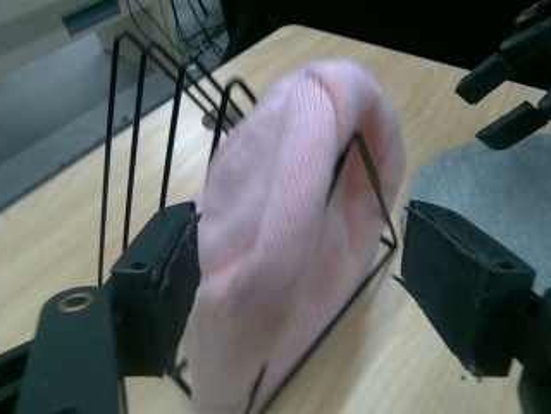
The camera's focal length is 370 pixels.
Between the surface at [28, 218] and the surface at [83, 26], which is nearer the lens?
the surface at [28, 218]
Give me the direct distance from the surface at [83, 26] to the surface at [100, 42]. [cm]
~67.0 cm
I want to know how far the surface at [534, 123] is from the camera. [cm]
~26.8 cm
Tell me how far it is between the surface at [152, 395] and the surface at [28, 218]. [cm]
~22.6 cm
What's the z-distance of the surface at [100, 42] from the camera? [cm]
~182.4 cm
Check whether the distance from the camera to the surface at [73, 138] exceeds 200 cm. (Y/N)
N
How far does the surface at [45, 226] lie from the point of view of this shot? [cm]
~34.7 cm
